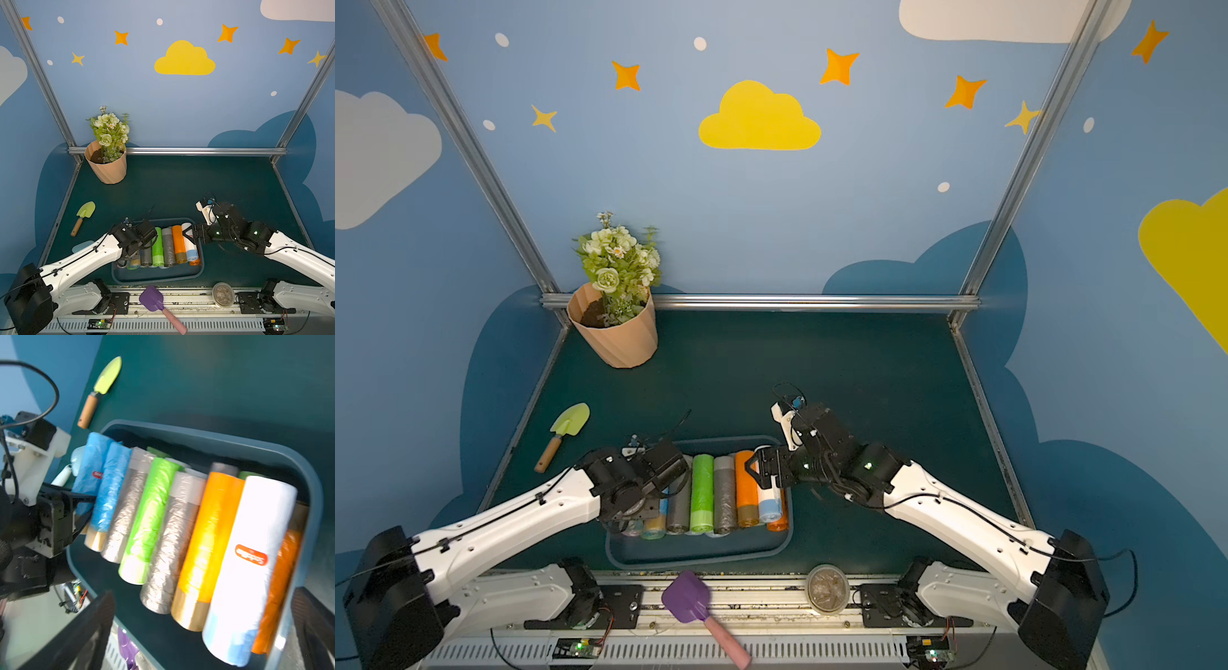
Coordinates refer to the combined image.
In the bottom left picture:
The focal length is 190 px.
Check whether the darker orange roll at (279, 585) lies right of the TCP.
Yes.
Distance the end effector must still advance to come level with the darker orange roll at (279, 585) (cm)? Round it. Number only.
7
